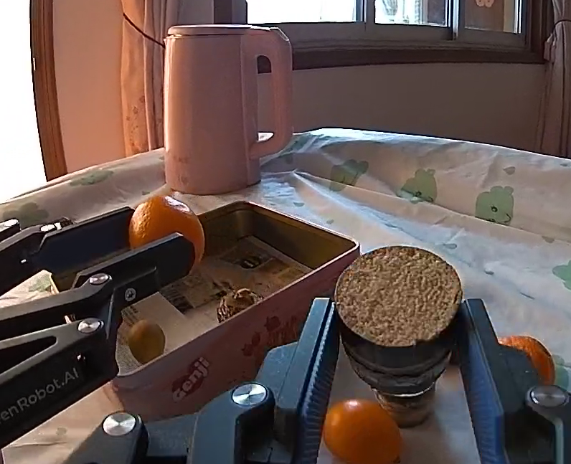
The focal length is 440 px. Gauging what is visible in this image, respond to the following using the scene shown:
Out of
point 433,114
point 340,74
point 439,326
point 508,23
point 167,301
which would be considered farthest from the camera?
point 508,23

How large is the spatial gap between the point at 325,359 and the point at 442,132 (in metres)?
1.862

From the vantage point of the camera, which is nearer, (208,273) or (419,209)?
(208,273)

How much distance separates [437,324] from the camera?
0.324 ft

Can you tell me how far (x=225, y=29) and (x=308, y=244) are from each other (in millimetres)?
302

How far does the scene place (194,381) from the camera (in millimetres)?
233

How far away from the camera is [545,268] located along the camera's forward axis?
1.100ft

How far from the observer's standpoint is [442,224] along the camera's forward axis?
42.6 cm

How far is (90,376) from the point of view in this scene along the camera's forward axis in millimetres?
117

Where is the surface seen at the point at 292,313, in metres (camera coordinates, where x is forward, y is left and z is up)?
(0.275, -0.003, -0.051)

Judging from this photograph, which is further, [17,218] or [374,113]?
[374,113]

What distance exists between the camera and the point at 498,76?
6.010ft

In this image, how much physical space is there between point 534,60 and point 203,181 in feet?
6.919

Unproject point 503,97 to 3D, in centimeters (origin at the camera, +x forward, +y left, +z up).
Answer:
(189.8, -105.5, 66.2)

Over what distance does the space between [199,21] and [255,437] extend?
1260mm

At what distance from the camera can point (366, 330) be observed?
0.339ft

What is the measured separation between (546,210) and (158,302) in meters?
0.377

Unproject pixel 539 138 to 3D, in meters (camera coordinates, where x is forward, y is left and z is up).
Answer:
(2.100, -1.390, 0.512)

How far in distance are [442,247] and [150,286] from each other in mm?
301

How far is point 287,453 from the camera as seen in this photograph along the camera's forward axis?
73 millimetres

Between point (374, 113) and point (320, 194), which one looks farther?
point (374, 113)

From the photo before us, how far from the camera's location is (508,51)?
71.57 inches

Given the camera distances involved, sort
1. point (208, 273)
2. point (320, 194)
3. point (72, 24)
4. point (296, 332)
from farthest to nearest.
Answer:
point (72, 24) → point (320, 194) → point (208, 273) → point (296, 332)
